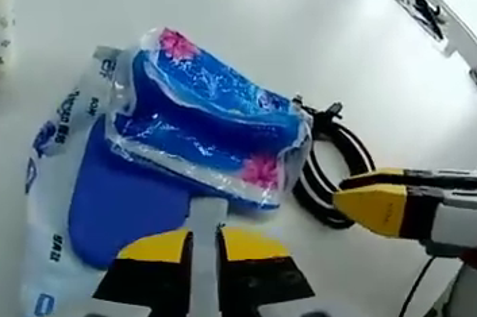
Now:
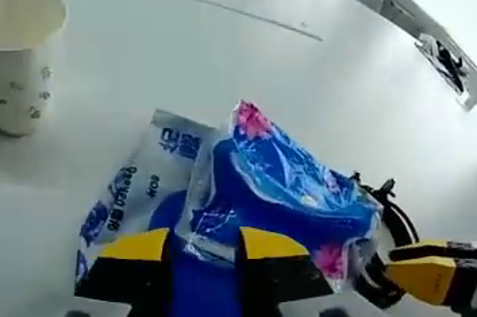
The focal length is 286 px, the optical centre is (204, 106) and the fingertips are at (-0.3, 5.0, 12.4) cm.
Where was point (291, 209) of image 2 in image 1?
[206, 113]
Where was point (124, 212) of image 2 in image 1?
[70, 128]
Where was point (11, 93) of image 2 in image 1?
out of view
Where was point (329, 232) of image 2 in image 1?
[253, 140]
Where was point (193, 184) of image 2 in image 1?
[114, 92]
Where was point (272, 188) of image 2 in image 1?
[189, 96]
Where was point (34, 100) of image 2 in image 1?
out of view
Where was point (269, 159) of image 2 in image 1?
[194, 77]
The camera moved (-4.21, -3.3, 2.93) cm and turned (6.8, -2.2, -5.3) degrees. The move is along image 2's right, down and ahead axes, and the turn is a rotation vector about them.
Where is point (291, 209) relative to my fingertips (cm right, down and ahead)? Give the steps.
Same point in image 1: (206, 113)
Lens distortion: too large to triangulate
Estimated depth ≈ 15.5 cm
Right of the camera ≈ 5.1 cm
Down from the camera ≈ 6.1 cm
Offset = (right, down, depth) − fingertips = (5.1, 6.1, 15.5) − (-0.3, 5.0, 12.4) = (5.4, 1.1, 3.1) cm
Would closing now pinch that exact spot? no
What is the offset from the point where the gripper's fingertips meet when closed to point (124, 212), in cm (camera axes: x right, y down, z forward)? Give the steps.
Same point in image 1: (70, 128)
Lens distortion: too large to triangulate
Estimated depth ≈ 15.1 cm
Right of the camera ≈ -4.6 cm
Down from the camera ≈ 6.1 cm
Offset = (right, down, depth) − fingertips = (-4.6, 6.1, 15.1) − (-0.3, 5.0, 12.4) = (-4.3, 1.1, 2.7) cm
Would closing now pinch that exact spot? no
